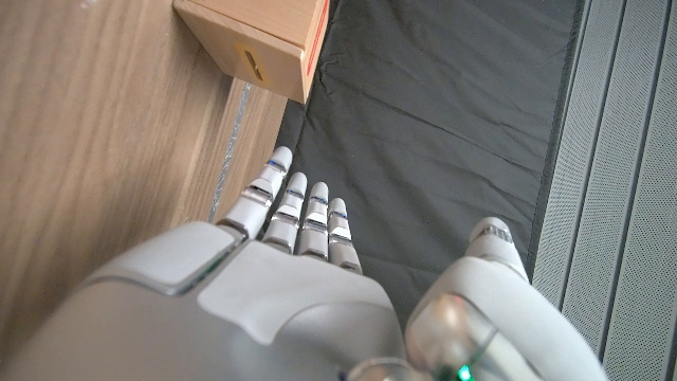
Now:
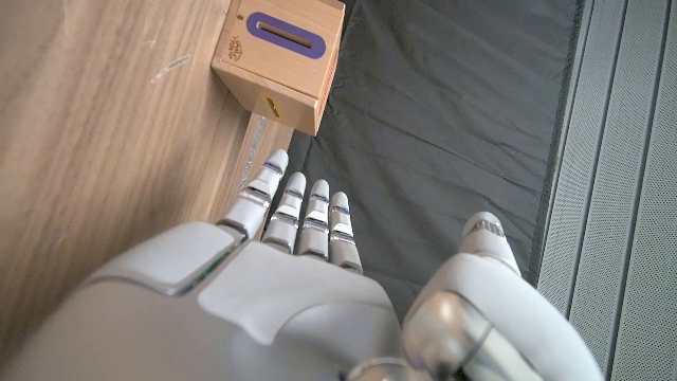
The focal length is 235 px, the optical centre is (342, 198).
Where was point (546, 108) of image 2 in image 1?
[548, 85]
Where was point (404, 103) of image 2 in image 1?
[401, 80]
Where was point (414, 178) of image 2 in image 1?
[412, 159]
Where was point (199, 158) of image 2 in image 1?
[167, 122]
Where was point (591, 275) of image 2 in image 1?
[587, 257]
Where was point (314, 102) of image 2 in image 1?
[300, 52]
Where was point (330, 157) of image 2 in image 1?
[324, 138]
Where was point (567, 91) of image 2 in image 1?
[570, 67]
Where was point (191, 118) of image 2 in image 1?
[151, 69]
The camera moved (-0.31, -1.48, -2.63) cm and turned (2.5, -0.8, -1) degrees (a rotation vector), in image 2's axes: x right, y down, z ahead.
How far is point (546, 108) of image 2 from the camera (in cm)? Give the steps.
In image 1: (548, 85)
Lens distortion: small, but non-square pixels can throw off triangulation
Estimated depth: about 81.8 cm
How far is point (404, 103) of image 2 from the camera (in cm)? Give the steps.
In image 1: (401, 80)
Lens distortion: small, but non-square pixels can throw off triangulation
Estimated depth: about 70.7 cm
